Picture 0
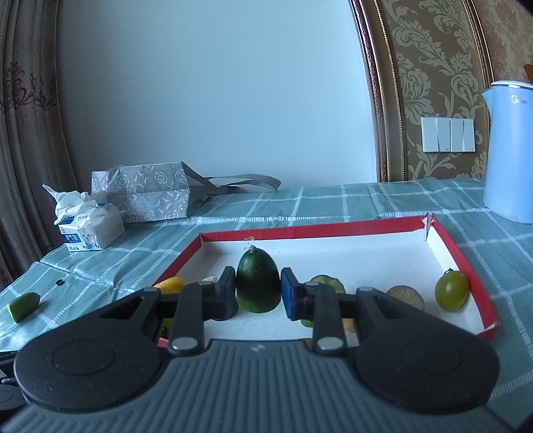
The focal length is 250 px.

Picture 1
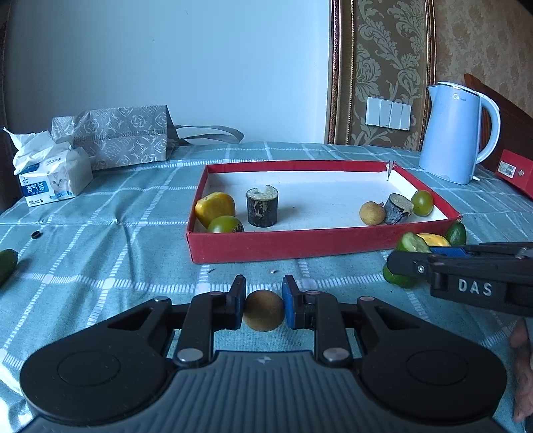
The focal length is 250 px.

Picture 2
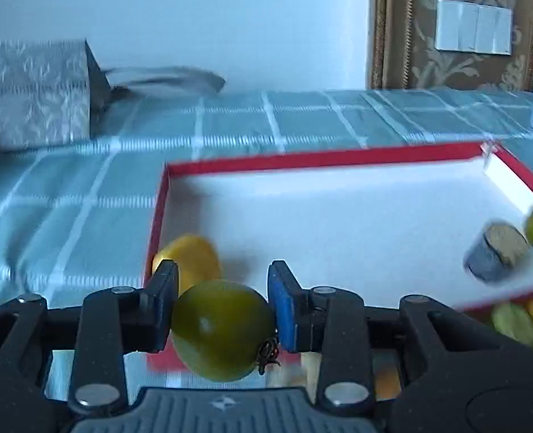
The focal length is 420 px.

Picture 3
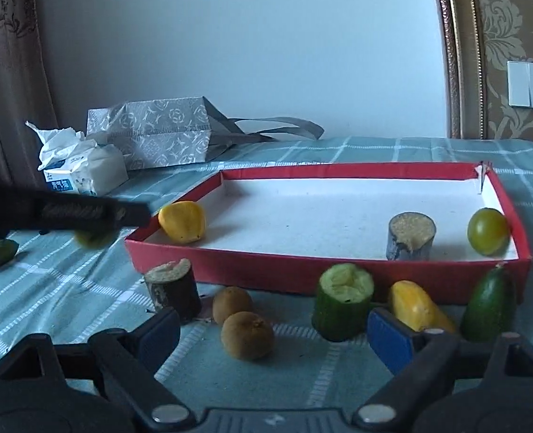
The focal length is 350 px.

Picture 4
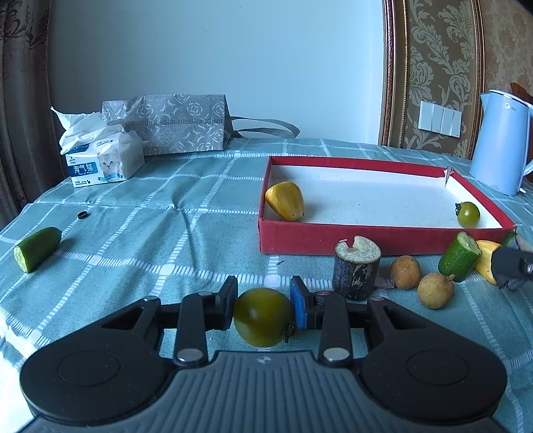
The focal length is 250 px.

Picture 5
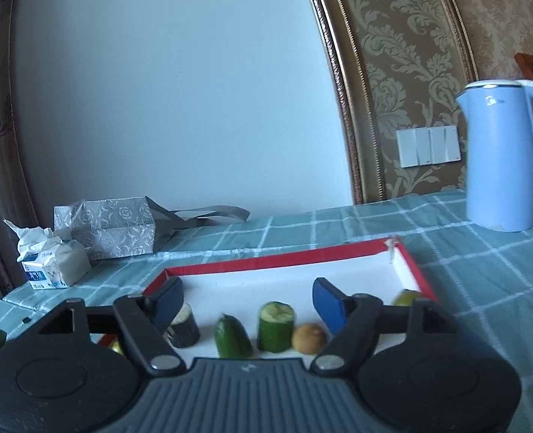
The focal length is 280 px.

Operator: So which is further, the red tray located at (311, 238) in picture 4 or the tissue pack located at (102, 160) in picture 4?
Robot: tissue pack
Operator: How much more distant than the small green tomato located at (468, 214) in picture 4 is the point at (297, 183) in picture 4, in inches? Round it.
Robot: 4
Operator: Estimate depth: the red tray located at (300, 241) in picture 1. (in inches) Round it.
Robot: 8
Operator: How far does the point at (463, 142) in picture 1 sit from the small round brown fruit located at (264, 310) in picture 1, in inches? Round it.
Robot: 23
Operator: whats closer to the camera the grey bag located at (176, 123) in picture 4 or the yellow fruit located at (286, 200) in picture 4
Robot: yellow fruit
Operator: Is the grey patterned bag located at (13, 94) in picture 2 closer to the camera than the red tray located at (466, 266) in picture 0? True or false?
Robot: False
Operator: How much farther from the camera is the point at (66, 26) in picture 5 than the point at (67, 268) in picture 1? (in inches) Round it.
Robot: 19
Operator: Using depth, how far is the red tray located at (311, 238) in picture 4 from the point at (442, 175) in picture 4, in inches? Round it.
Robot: 13
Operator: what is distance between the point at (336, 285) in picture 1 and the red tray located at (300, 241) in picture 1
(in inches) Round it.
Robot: 2
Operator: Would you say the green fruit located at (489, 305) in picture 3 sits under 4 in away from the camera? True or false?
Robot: False
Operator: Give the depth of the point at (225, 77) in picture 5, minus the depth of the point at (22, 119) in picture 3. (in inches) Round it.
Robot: -9
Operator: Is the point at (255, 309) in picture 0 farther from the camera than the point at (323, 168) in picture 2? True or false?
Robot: False
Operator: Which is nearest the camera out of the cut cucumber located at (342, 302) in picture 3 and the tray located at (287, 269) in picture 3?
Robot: cut cucumber
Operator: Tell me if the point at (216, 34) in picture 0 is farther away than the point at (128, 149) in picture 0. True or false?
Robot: False
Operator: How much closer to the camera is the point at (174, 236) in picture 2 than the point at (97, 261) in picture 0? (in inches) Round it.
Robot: 3
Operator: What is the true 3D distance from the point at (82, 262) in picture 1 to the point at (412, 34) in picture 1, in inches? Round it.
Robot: 40
